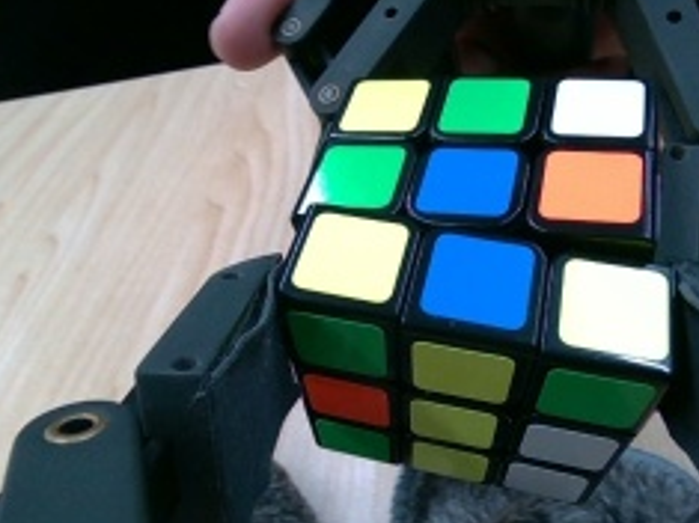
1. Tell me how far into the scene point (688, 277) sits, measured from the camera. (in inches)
approximately 3 in
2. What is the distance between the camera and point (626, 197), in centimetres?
approximately 9 cm
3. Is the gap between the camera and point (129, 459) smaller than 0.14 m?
yep
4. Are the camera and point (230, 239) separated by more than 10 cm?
yep
